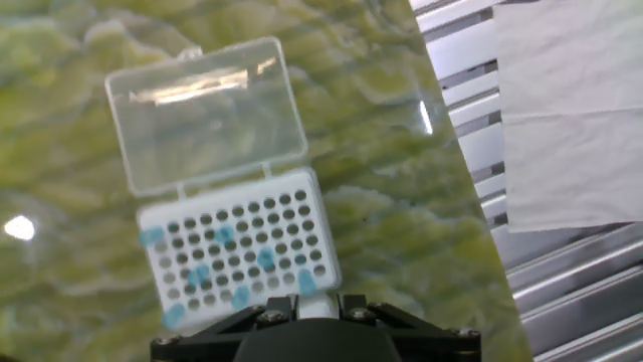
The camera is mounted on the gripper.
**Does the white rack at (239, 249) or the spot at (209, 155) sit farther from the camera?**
spot at (209, 155)

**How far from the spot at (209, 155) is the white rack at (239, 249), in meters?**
0.087

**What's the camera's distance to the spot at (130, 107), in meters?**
0.339

